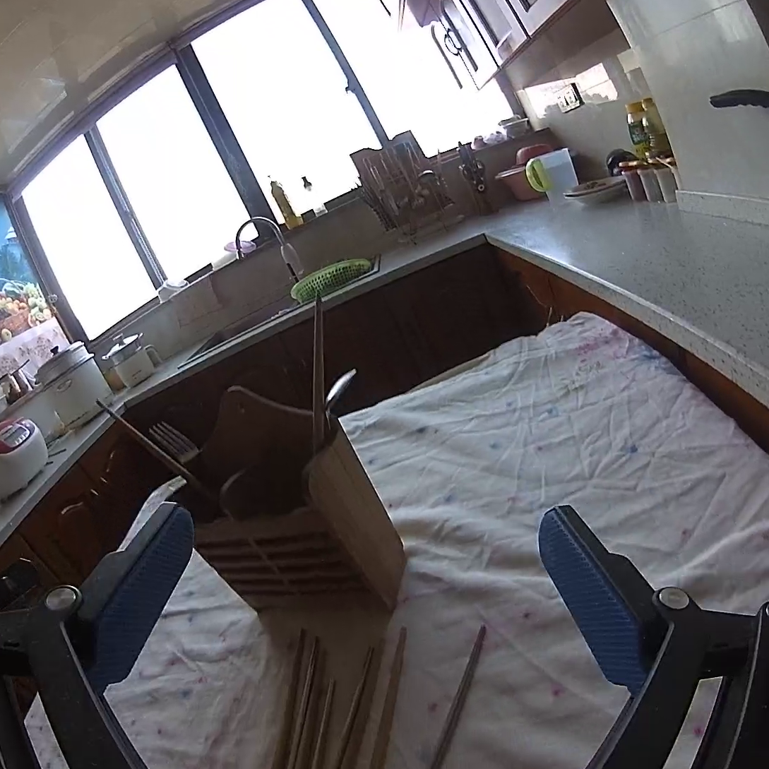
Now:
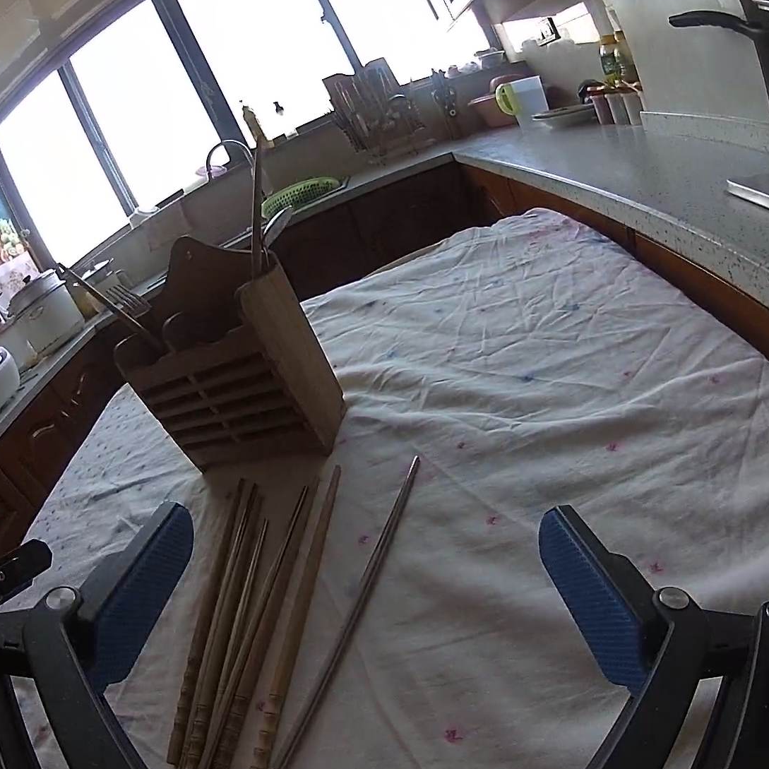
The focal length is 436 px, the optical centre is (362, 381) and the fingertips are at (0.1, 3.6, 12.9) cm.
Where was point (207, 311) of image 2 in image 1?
[259, 457]
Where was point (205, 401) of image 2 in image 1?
[265, 561]
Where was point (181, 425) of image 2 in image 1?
[237, 576]
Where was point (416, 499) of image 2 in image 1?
[483, 669]
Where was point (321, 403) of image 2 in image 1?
[385, 566]
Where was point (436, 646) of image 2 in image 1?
out of view
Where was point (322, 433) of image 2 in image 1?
[386, 595]
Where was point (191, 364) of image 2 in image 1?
[252, 531]
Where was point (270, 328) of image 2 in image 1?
[335, 504]
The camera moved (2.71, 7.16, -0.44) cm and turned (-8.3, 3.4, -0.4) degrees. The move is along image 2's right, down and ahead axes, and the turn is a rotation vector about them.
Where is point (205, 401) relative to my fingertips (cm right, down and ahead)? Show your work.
In image 1: (265, 561)
Lens distortion: too large to triangulate
Depth by eye ≈ 30.3 cm
Right of the camera ≈ -11.5 cm
Down from the camera ≈ 1.5 cm
Offset = (right, down, depth) − fingertips = (-11.5, 1.5, 30.3) − (0.1, 3.6, 12.9) = (-11.6, -2.1, 17.4) cm
Would the fingertips close on that exact spot? no
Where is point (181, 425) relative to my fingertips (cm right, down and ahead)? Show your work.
In image 1: (237, 576)
Lens distortion: too large to triangulate
Depth by eye ≈ 32.6 cm
Right of the camera ≈ -14.5 cm
Down from the camera ≈ 3.5 cm
Offset = (right, down, depth) − fingertips = (-14.5, 3.5, 32.6) − (0.1, 3.6, 12.9) = (-14.6, -0.1, 19.7) cm
Would the fingertips close on that exact spot? no
